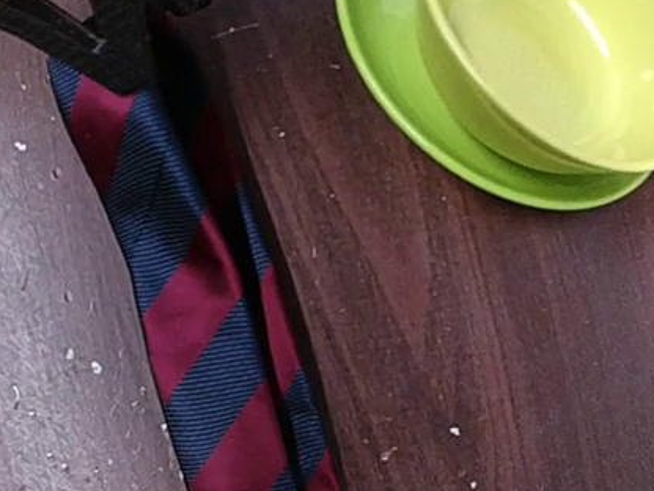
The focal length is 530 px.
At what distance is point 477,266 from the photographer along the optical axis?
18.3 cm

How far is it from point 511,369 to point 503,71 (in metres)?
0.108

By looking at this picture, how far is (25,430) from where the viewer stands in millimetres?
149

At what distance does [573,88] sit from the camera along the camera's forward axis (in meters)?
0.183

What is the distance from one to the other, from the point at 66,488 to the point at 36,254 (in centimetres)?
7.9

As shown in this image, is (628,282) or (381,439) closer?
(381,439)

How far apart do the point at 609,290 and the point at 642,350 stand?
0.098ft

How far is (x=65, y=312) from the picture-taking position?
0.519 feet

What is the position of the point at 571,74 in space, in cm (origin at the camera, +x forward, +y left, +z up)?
(18.5, -9.4, 6.6)

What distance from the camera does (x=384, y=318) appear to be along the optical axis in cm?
17.5

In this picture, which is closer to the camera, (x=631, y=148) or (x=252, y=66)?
(x=631, y=148)

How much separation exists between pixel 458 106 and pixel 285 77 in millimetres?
63

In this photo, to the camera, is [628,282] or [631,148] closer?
[631,148]

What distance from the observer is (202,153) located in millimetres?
169

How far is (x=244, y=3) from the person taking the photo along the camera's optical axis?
18.8cm

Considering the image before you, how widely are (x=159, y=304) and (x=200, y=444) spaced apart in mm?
44

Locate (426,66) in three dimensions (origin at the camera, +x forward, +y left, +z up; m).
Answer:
(0.170, -0.034, 0.060)

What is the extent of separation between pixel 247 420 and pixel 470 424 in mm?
77

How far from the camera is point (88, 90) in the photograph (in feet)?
0.478

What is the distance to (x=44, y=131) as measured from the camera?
6.59 inches

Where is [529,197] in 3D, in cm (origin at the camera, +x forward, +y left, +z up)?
(17.0, -6.8, 1.7)
